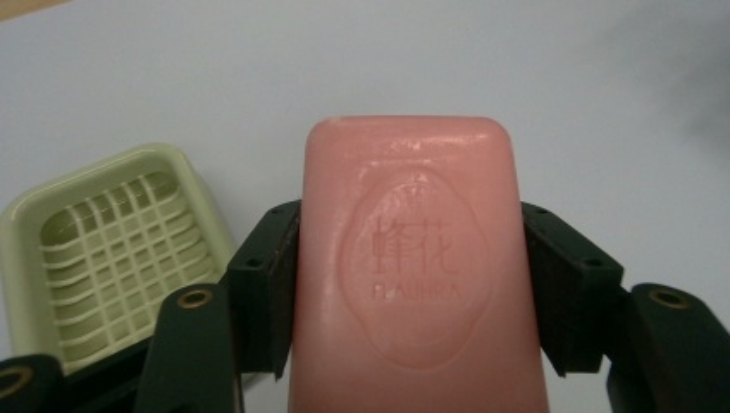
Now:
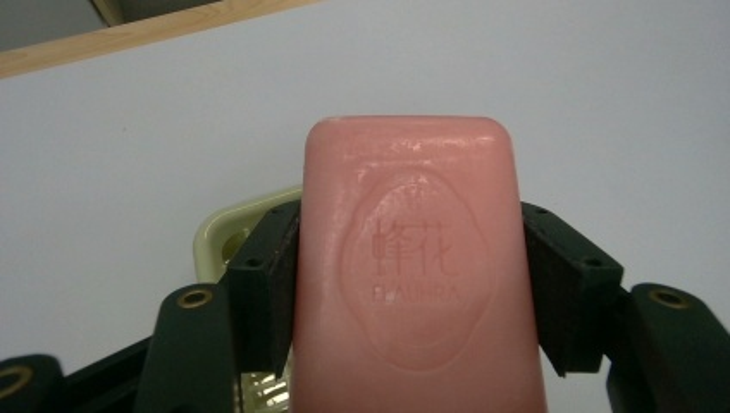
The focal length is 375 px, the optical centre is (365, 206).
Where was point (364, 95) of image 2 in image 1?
[214, 61]
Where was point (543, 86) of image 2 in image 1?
[398, 33]
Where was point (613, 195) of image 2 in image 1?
hidden
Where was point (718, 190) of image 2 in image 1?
[559, 110]
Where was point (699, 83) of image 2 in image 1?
[547, 14]
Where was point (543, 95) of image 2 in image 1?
[398, 41]
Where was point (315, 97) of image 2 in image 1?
[163, 69]
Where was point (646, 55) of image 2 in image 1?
out of view
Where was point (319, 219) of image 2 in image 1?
moved
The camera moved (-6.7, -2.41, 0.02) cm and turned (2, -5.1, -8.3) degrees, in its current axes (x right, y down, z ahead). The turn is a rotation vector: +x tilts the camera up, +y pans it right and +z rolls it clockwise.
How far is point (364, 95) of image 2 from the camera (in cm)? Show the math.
Match in image 1: (214, 61)
Lens distortion: small
Corrected for the turn = (214, 61) rotated by (-2, 5.1, 8.3) degrees = (274, 63)
Parallax in x = 274 - 364 = -90 px
Pixels from centre = 274 - 365 = -91 px
Depth = (focal length * move right - pixels from centre * move ahead) / parallax = (375 * (-6.7) - (-91) * 0.02) / (-90) = (-2512.5 - (-1.82)) / (-90) = -2510.68 / (-90) = 27.9 cm
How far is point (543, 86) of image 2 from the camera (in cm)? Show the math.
Match in image 1: (398, 33)
Lens distortion: small
Corrected for the turn = (398, 33) rotated by (-2, 5.1, 8.3) degrees = (455, 55)
Parallax in x = 455 - 543 = -88 px
Pixels from centre = 455 - 365 = 90 px
Depth = (focal length * move right - pixels from centre * move ahead) / parallax = (375 * (-6.7) - 90 * 0.02) / (-88) = (-2512.5 - 1.8) / (-88) = -2514.3 / (-88) = 28.6 cm
